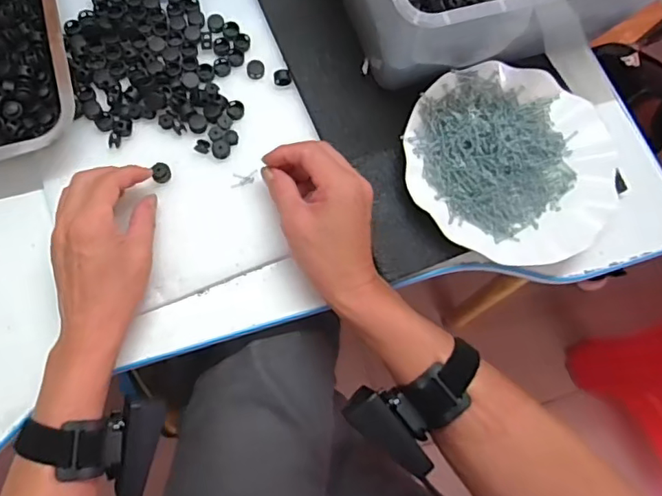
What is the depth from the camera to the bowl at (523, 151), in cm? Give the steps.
Edge pixels: (405, 164), (617, 164)
True size across the view ≈ 18.8 cm
Size in the image = 617 − 405 = 212 px
Focal length ≈ 540 px
Depth = focal length × true size ÷ size in the image = 540 × 18.8 ÷ 212 = 47.9 cm
